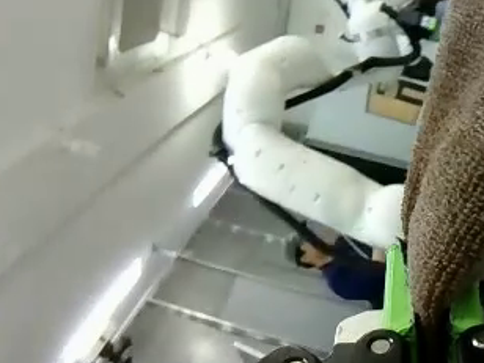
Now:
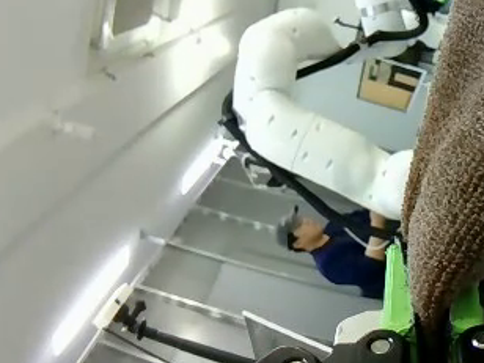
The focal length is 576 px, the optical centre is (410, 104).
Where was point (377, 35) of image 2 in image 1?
[371, 61]
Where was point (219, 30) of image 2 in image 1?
[227, 44]
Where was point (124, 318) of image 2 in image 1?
[110, 354]
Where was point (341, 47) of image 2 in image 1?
[333, 75]
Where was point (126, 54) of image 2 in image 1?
[134, 70]
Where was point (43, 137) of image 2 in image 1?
[50, 156]
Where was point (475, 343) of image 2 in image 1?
on the gripper
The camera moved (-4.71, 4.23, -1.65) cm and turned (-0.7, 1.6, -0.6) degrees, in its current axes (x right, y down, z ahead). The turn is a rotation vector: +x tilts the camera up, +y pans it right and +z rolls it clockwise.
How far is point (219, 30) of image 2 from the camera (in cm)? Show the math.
In image 1: (227, 44)
Lens distortion: too large to triangulate
Depth ≈ 457.3 cm
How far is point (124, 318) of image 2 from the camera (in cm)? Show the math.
In image 1: (110, 354)
Lens distortion: too large to triangulate
Depth ≈ 63.2 cm
